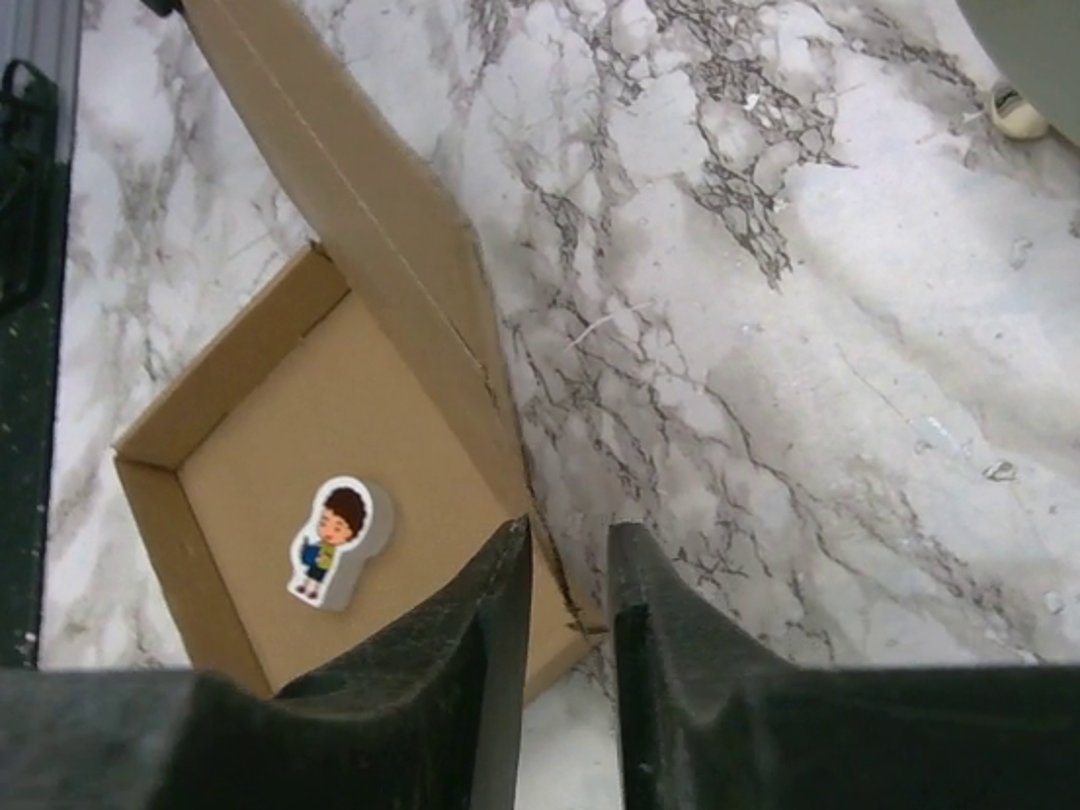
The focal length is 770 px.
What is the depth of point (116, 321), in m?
0.428
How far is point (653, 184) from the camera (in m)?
0.326
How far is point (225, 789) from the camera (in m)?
0.032
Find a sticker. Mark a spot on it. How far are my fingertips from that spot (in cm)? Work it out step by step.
Where the fingertips would meet: pixel (570, 535), depth ≈ 14.9 cm
Sticker: pixel (348, 529), depth ≈ 29.3 cm
Ahead = object depth - fingertip depth = 29.3 - 14.9 = 14.4 cm
Right of the fingertips ≈ -9.1 cm
Down from the fingertips ≈ 1.6 cm
Total distance = sqrt(ahead^2 + right^2 + down^2) = sqrt(14.4^2 + (-9.1)^2 + 1.6^2) = 17.1 cm
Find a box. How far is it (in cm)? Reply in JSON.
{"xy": [299, 397], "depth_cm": 34.1}
